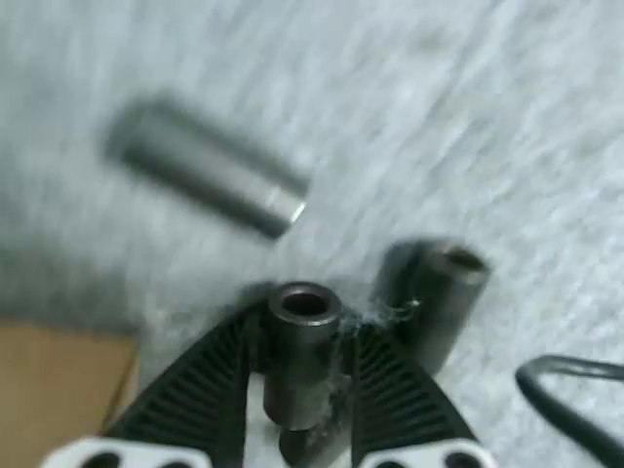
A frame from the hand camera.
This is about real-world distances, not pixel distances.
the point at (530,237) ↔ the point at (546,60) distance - 4 cm.
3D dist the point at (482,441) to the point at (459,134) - 11 cm.
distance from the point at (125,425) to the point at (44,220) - 5 cm.
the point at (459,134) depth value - 10 cm.
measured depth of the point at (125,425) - 8 cm.
